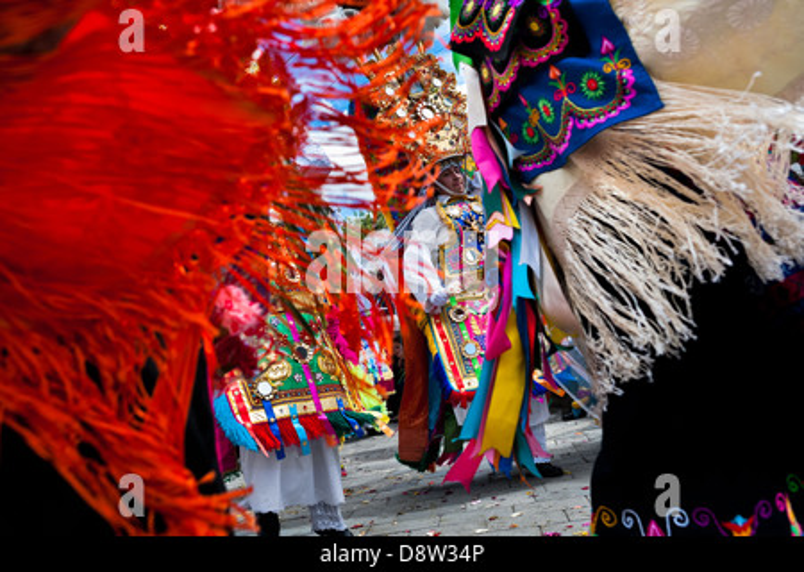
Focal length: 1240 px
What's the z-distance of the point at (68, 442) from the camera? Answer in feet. 8.2 feet.
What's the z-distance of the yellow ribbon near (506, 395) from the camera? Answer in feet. 11.4 feet.
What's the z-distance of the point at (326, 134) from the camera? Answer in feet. 9.0 feet.
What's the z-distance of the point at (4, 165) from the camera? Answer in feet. 8.1 feet.
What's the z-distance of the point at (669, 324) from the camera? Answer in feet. 9.7 feet.
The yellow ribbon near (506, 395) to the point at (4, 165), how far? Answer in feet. 5.2 feet.
